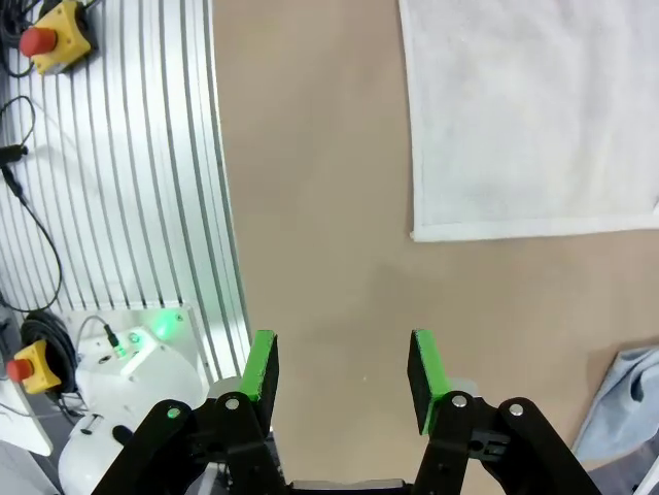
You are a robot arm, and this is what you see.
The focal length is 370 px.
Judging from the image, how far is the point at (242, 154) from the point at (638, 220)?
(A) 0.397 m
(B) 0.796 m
(A)
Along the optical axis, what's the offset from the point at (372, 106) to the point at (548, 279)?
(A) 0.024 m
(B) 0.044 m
(B)
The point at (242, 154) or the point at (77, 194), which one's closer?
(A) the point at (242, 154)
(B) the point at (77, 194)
(A)
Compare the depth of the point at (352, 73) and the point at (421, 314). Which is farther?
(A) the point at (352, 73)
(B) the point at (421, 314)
(B)
